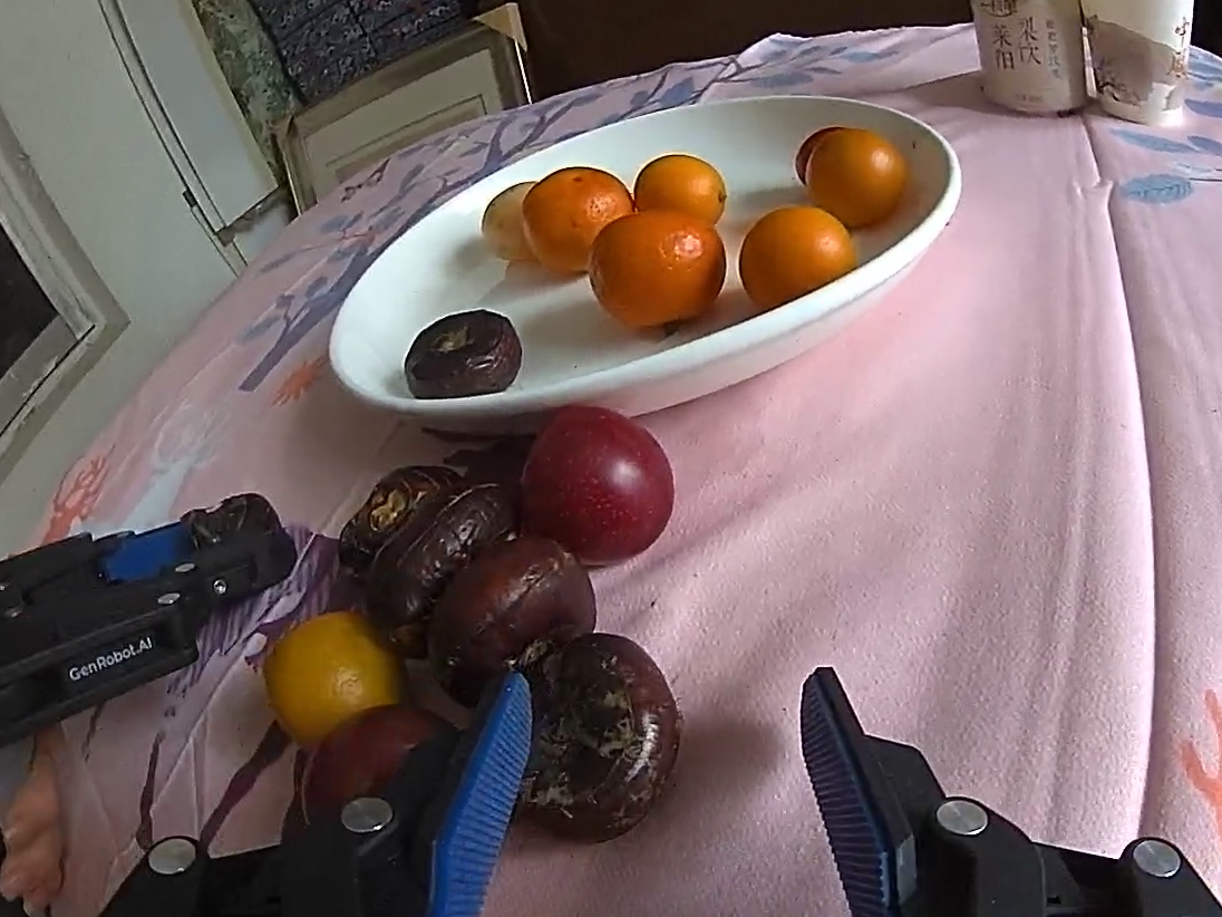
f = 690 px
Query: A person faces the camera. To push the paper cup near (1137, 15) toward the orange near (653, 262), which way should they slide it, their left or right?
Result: right
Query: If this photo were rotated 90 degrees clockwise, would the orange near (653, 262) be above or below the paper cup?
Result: above
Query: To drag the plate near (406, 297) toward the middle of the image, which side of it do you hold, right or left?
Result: right
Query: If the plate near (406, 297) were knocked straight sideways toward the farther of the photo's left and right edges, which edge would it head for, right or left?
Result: right
